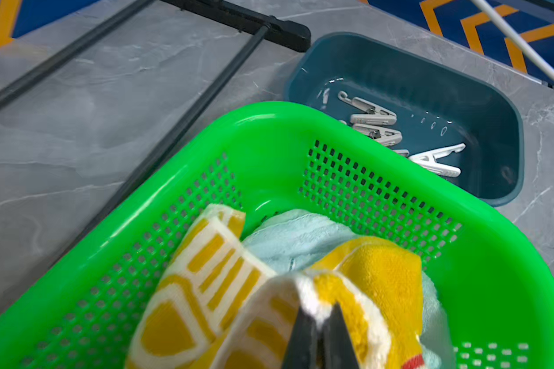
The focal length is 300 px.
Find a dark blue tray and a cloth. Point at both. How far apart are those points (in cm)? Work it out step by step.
Dark blue tray: at (449, 108), depth ≈ 38.7 cm
Cloth: at (193, 348), depth ≈ 19.8 cm
Difference across the image ≈ 30.6 cm
Depth difference = 38.7 - 19.8 = 18.9 cm
Distance = √(difference across the image² + depth difference²) = √(30.6² + 18.9²) = 36.0 cm
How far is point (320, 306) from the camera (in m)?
0.084
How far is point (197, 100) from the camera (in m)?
0.347
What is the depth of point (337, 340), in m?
0.075
